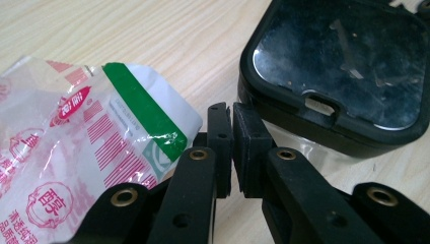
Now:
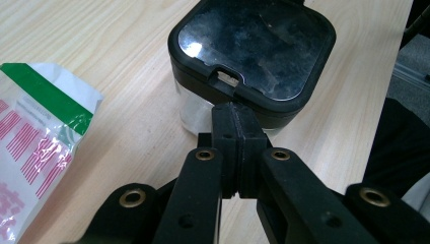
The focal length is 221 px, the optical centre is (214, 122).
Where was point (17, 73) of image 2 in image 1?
[115, 74]
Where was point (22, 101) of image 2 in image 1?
[116, 105]
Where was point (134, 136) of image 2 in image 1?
hidden
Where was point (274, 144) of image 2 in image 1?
hidden
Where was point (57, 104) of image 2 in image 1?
[148, 115]
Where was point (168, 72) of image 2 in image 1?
hidden
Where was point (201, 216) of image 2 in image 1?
on the gripper
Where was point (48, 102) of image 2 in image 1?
[140, 111]
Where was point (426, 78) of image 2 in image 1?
out of view
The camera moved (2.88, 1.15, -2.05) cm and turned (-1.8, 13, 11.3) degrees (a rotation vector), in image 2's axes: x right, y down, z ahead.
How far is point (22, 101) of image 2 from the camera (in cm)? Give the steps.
In image 1: (116, 105)
Lens distortion: small
With the camera's turn undone = (116, 105) rotated by (1.8, -13, -11.3) degrees = (46, 123)
Shift in x = 46 − 22 = 24 px
Pixels from centre = 46 − 214 = -168 px
Depth = (focal length × move right − pixels from centre × move ahead) ÷ shift = (221 × 2.88 − (-168) × (-2.05)) ÷ 24 = (636.48 − 344.4) ÷ 24 = 292.08 ÷ 24 = 12.2 cm
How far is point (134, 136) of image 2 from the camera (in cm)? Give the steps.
In image 1: hidden, so can't triangulate
Depth by eye ≈ 17.6 cm
